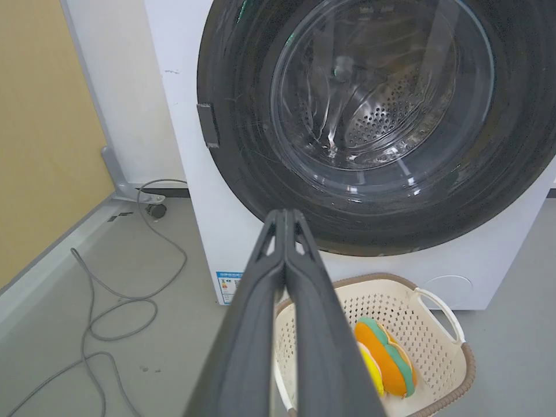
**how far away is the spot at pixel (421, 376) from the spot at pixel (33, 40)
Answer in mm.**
Roughly 1209 millimeters in a straight line.

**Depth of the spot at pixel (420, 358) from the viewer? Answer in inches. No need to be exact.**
Roughly 20 inches from the viewpoint.

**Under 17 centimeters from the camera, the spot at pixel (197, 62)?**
no

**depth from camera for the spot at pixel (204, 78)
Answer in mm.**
I'd estimate 372 millimeters.

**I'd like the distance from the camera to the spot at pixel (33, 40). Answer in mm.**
Roughly 732 millimeters from the viewpoint.

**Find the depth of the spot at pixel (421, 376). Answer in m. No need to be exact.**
Its depth is about 0.50 meters.

